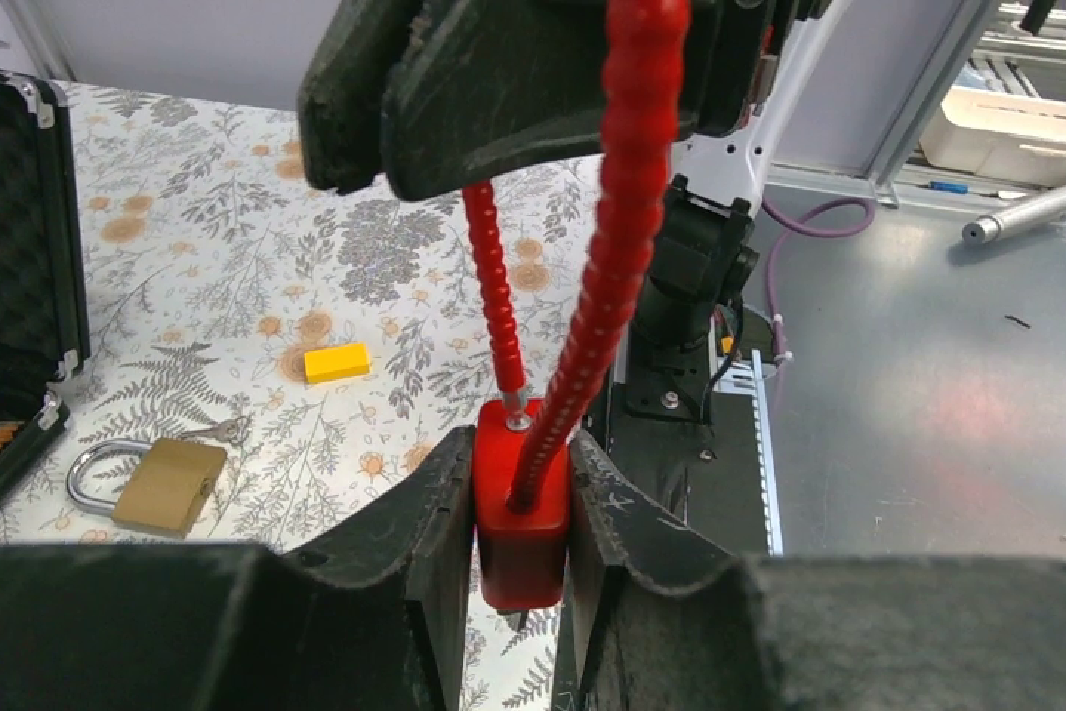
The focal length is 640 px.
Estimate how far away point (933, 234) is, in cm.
69.7
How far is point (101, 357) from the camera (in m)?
0.525
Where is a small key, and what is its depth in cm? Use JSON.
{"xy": [227, 430], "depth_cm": 48.7}
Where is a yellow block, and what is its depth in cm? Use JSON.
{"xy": [339, 362], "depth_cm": 52.3}
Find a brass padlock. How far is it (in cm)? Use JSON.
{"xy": [171, 485], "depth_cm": 43.9}
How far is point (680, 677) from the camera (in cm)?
5.0
